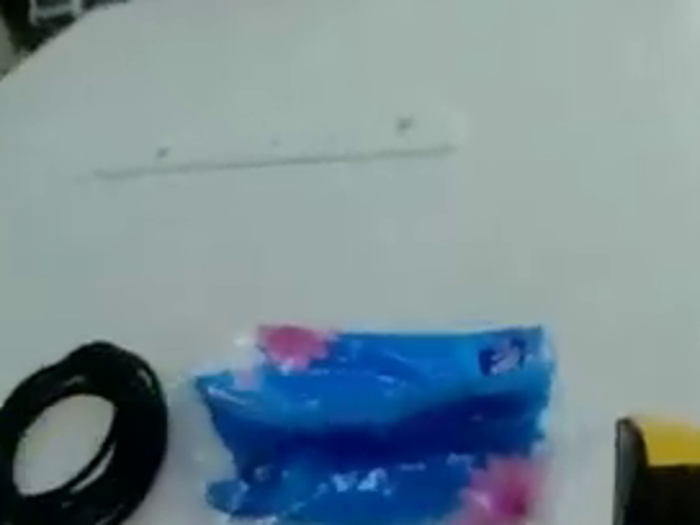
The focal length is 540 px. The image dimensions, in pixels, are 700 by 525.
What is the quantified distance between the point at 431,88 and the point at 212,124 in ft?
0.603

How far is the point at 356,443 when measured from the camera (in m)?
0.192

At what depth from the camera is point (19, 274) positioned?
34.0 cm

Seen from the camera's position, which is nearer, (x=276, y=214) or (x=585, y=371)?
(x=585, y=371)

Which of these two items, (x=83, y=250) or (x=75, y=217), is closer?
(x=83, y=250)

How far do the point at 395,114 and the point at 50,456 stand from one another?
1.043 feet

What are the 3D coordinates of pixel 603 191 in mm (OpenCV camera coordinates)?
(146, -37, 289)

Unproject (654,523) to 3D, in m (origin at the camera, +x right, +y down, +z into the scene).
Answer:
(0.050, 0.044, 0.072)

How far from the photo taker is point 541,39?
0.440m

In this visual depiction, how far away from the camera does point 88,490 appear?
20.3 cm

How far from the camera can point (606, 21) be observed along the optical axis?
0.446 m

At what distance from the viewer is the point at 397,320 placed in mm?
257

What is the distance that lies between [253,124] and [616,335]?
316 millimetres

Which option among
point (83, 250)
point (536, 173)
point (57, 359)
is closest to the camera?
point (57, 359)

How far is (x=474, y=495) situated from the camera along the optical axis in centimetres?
18.0

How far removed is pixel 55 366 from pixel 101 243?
115mm

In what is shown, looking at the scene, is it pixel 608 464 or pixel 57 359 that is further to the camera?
pixel 57 359

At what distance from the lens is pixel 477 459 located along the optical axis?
186 millimetres

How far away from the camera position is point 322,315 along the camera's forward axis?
26.9 centimetres

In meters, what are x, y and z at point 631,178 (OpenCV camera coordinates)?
(0.167, -0.044, 0.290)

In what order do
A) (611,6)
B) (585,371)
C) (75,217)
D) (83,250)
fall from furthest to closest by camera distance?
(611,6), (75,217), (83,250), (585,371)

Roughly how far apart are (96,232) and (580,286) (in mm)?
311
